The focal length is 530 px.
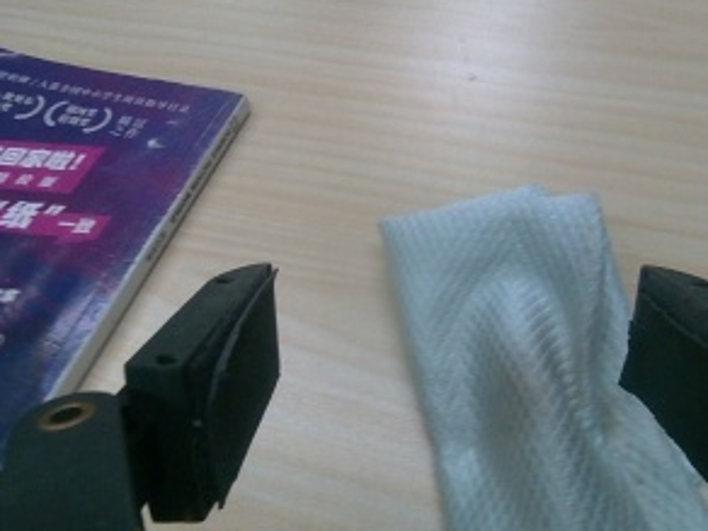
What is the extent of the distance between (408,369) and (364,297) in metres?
0.03

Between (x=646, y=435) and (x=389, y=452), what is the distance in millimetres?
71

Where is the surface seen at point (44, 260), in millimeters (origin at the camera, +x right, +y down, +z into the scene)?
(-103, -2, 186)

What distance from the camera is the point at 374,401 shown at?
15.5 cm

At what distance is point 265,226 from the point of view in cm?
19.3

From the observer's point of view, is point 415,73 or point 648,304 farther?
point 415,73

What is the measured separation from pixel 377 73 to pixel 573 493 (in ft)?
0.59

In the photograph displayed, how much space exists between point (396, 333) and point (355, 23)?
0.535ft

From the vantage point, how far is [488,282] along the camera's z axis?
6.39 inches

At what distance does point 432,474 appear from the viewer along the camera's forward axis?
0.14 meters

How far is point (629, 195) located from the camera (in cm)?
18.1

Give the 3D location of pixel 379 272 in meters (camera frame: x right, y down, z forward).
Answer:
(0.009, 0.002, 0.177)

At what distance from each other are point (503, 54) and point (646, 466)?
17.6 cm

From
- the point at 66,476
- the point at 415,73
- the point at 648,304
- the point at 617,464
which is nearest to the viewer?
the point at 66,476

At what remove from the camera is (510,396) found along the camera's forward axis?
146 millimetres

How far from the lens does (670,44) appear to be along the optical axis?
22.1 centimetres

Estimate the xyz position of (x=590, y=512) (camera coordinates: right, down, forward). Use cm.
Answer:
(5.9, 6.2, 12.7)

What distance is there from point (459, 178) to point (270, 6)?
14.5cm

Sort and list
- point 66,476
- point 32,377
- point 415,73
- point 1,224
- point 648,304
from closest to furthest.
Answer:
point 66,476, point 648,304, point 32,377, point 1,224, point 415,73

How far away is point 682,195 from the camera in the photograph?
0.585ft

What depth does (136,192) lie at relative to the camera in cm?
19.8

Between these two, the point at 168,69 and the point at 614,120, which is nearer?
the point at 614,120

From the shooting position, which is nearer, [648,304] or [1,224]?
[648,304]
